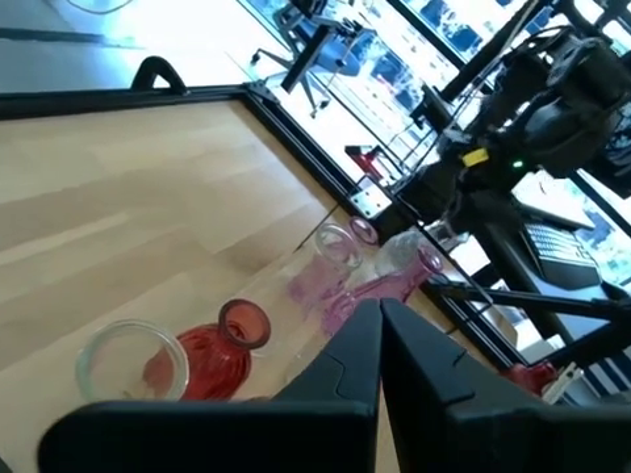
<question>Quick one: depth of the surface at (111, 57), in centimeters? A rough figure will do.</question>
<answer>The surface at (111, 57) sits about 210 centimeters away.</answer>
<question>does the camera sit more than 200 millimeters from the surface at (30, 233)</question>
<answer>yes</answer>
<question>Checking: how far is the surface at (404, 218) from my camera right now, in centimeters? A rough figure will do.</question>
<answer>Estimated at 73 centimeters.</answer>
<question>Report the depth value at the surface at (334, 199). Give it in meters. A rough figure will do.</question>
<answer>The camera is 0.77 meters from the surface at (334, 199).</answer>
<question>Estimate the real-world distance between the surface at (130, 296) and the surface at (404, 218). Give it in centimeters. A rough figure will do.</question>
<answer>Estimated: 47 centimeters.</answer>
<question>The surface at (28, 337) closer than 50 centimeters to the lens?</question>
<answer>yes</answer>
